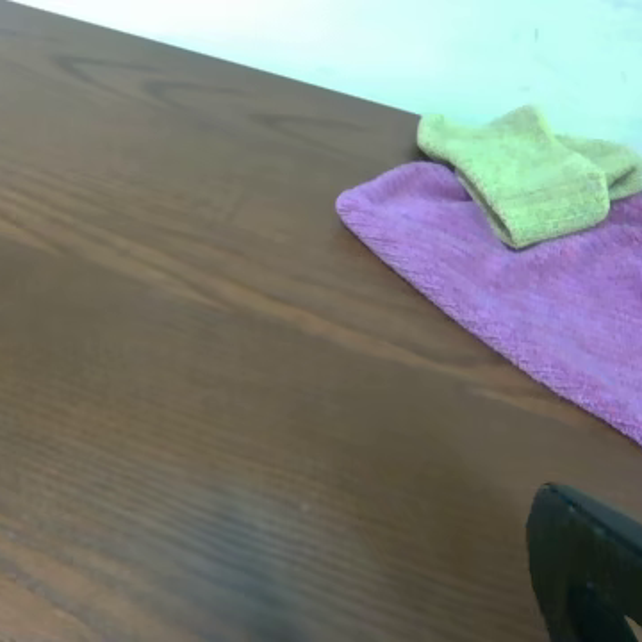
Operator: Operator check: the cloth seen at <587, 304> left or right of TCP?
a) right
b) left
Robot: a)
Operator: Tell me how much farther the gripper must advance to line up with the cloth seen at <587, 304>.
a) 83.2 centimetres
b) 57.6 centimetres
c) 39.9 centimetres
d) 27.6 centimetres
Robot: d)
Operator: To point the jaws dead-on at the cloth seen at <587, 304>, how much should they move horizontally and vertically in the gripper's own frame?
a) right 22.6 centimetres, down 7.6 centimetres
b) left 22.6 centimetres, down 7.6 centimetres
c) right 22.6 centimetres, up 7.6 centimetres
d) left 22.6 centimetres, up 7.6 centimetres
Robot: a)
